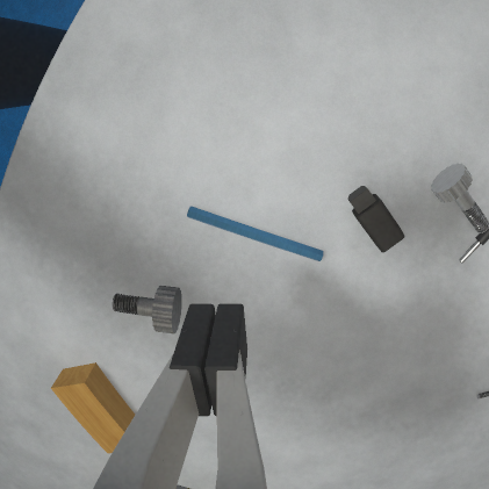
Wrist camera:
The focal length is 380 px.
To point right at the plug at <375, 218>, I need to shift 7 cm to the right and 1 cm up.
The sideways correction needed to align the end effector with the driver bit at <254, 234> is 1 cm to the right.
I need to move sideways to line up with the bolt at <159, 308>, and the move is 5 cm to the left.
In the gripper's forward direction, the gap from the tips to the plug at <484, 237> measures 9 cm.
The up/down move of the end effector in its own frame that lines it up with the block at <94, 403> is 13 cm down.
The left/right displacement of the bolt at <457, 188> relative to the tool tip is 12 cm to the right.
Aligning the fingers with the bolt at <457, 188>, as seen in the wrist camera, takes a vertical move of 3 cm up.
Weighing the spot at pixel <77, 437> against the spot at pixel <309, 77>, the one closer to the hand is the spot at pixel <309, 77>.
